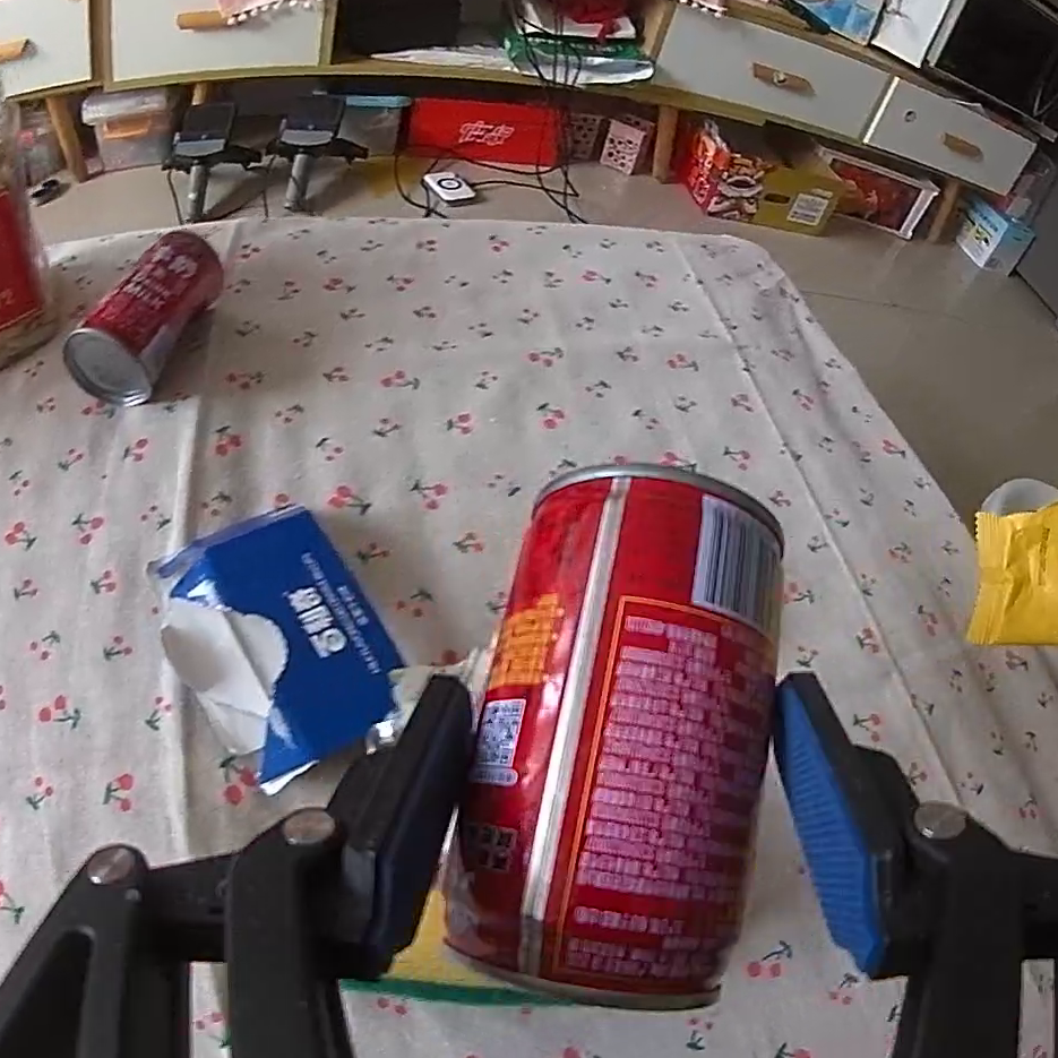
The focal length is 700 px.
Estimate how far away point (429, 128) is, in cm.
105.6
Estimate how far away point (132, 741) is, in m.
0.19
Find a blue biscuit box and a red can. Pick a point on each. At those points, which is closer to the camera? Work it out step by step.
Blue biscuit box: pixel (274, 634), depth ≈ 21.6 cm
Red can: pixel (607, 818), depth ≈ 8.3 cm
Comparison: 8.3 < 21.6
Closer to the camera: red can
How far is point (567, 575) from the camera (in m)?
0.10
